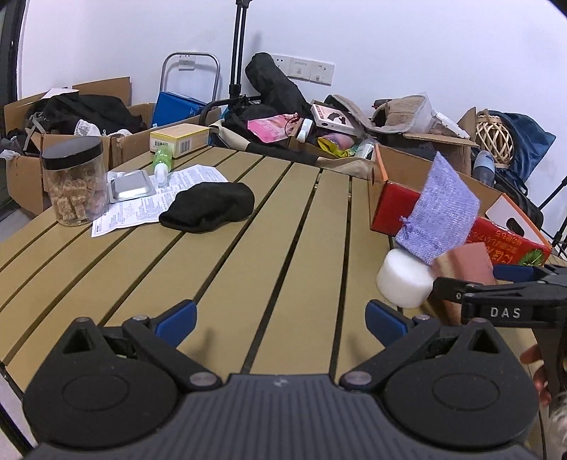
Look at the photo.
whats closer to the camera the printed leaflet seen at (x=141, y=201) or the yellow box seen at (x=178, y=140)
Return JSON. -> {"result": "printed leaflet"}
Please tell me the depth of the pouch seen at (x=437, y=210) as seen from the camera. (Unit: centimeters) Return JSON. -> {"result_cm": 25}
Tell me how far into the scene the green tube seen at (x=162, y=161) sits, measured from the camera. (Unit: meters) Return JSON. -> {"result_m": 0.39}
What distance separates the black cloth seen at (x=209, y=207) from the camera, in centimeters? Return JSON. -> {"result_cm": 29}
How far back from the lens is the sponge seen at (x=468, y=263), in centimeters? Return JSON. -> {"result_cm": 21}
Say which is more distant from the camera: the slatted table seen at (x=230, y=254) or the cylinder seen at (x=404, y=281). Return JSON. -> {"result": "slatted table"}
